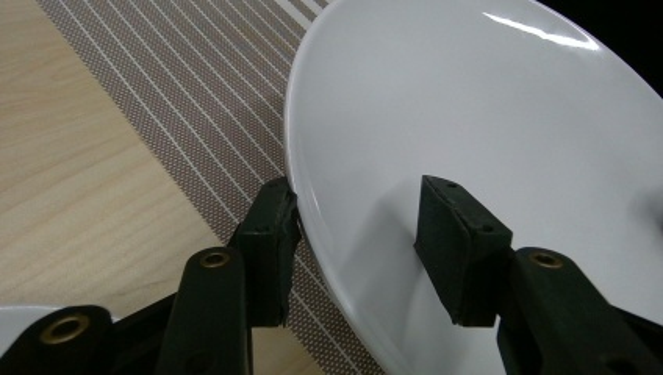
Please tell me whether the point at (329,313) or the mat @ (196,94) is farther from the camera.
Answer: the mat @ (196,94)
farther from camera: the point at (271,260) or the point at (645,228)?
Answer: the point at (645,228)
Hey, which is nearer the camera, the point at (221,38) or the point at (515,317)?
Answer: the point at (515,317)
Need the closer of the point at (274,316) and the point at (329,211) to the camera.
Answer: the point at (274,316)
